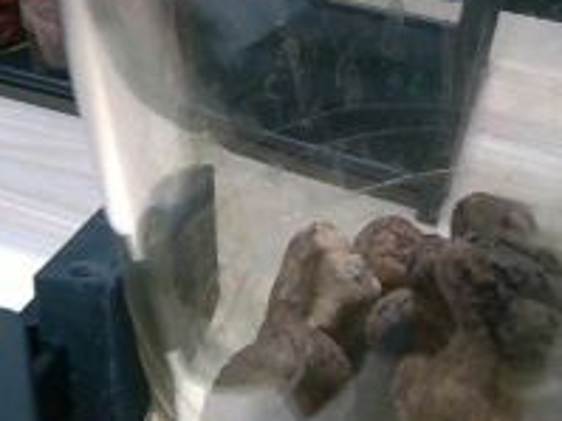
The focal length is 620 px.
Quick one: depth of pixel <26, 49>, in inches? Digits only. 14.0
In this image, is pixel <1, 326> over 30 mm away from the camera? yes
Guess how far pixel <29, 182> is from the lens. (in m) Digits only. 0.284
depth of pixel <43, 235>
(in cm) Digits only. 25.5
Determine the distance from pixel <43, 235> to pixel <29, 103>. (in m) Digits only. 0.112
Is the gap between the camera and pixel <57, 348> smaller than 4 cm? no
